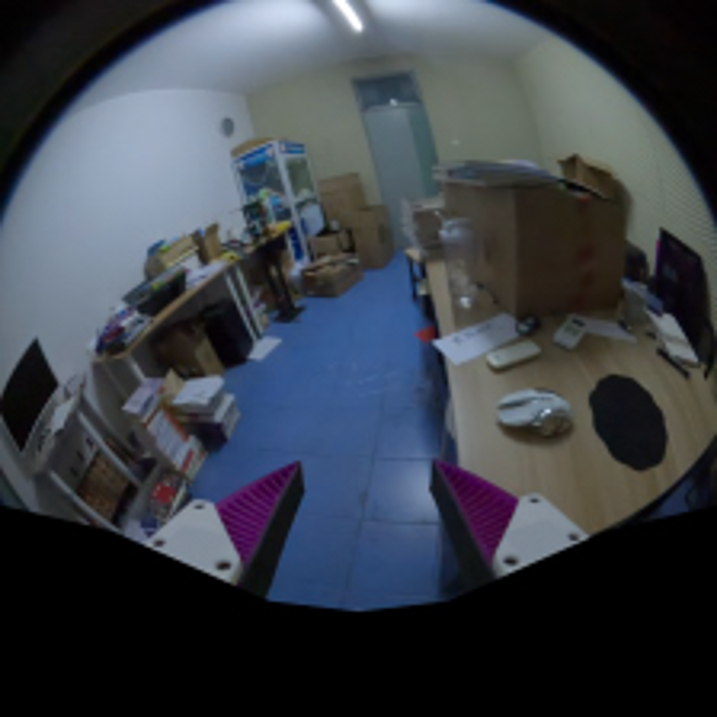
Which lies at a shorter distance from the camera: the spot at [196, 392] or the spot at [555, 536]?
Answer:
spot at [555, 536]
At what distance from the camera does the spot at [312, 468] appear? Answer in centimeters. Number only.
Answer:
124.8
Find the real distance, not the image one, between the spot at [555, 536] and the spot at [312, 468]. Answer in centimeters. Number only.
Answer:
130.6
Which is the more faraway one, the spot at [494, 404] or the spot at [254, 468]?
Answer:
spot at [254, 468]
